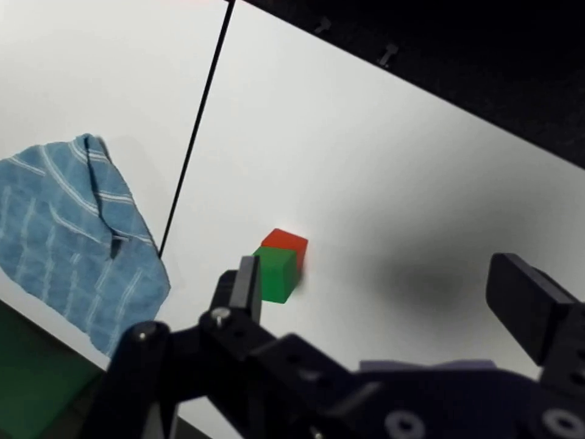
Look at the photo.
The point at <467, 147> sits 18 inches from the camera.
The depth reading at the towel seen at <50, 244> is 30 inches.
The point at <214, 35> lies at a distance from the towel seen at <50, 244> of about 20 inches.
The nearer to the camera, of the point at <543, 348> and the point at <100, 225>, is the point at <543, 348>.
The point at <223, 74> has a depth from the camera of 21 inches.
